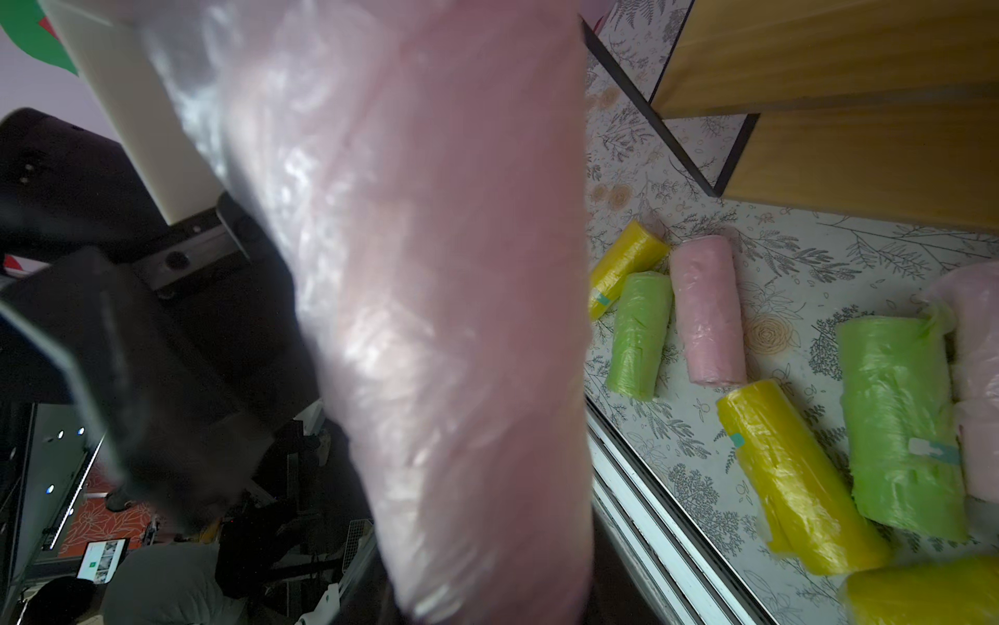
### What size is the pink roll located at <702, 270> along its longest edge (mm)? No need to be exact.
143 millimeters

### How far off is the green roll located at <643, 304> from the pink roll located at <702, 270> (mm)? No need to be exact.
68 millimeters

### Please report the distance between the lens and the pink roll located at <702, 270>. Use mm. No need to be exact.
363 millimeters

